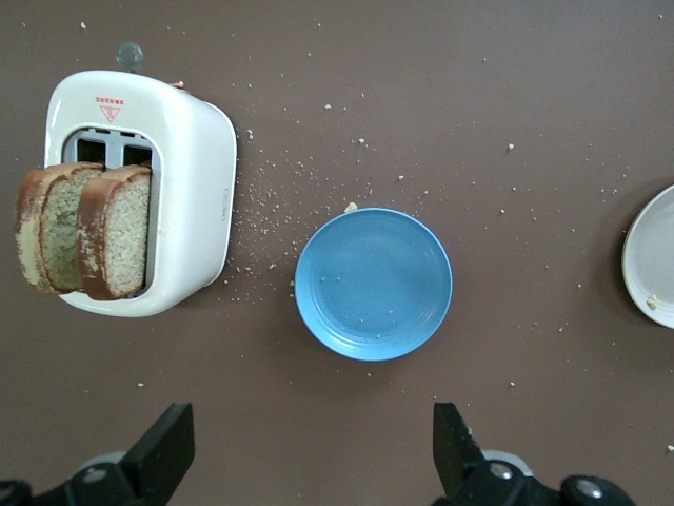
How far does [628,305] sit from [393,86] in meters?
0.419

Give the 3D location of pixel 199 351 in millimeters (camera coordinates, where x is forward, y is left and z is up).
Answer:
(558, 193, -129)

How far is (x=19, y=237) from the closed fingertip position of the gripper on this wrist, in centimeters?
26.9

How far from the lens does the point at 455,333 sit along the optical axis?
549mm

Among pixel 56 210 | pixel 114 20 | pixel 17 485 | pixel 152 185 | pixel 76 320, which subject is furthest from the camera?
pixel 76 320

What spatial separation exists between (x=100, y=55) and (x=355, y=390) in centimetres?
53.6

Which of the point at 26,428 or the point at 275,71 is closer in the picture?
the point at 275,71

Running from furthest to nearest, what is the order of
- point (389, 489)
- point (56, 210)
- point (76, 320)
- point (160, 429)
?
point (389, 489) → point (76, 320) → point (56, 210) → point (160, 429)

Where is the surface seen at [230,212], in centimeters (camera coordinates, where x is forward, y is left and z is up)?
(50.2, 13.6, 5.5)

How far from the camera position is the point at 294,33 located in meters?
0.483

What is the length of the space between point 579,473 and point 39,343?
2.581 feet

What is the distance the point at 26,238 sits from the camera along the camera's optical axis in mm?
295

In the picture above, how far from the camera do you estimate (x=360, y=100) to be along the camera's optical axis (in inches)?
19.51

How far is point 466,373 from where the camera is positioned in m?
0.560

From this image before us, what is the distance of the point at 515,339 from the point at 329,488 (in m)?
0.344

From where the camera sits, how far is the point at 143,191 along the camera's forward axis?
1.147 feet

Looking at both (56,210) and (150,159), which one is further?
(150,159)

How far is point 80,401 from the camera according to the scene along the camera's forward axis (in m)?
0.575

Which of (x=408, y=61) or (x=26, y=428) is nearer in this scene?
(x=408, y=61)

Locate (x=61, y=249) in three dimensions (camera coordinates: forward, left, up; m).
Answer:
(0.329, 0.227, 0.007)

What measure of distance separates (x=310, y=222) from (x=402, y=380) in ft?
0.820

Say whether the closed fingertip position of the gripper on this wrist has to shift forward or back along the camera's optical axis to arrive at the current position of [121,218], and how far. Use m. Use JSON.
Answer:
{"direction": "forward", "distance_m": 0.157}

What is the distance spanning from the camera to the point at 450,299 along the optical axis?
1.675ft

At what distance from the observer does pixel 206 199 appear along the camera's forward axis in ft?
1.372

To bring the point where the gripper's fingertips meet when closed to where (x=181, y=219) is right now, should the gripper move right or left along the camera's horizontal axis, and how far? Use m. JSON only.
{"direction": "left", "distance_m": 0.135}

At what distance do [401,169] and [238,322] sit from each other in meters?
0.293

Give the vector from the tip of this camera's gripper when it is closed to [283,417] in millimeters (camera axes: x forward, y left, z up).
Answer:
(412, 70, -165)
